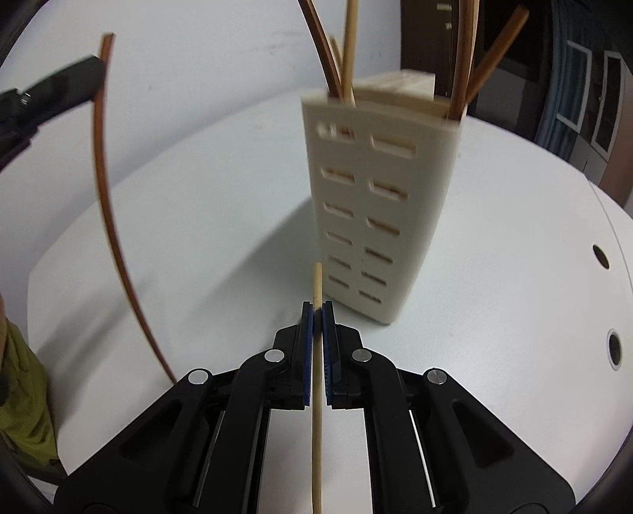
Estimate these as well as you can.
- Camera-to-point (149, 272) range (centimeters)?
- ~27.0 centimetres.
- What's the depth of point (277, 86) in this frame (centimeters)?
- ~78.0 centimetres.
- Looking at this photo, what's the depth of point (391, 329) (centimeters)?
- ~20.5 centimetres.
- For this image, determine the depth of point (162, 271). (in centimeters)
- ~27.0 centimetres.
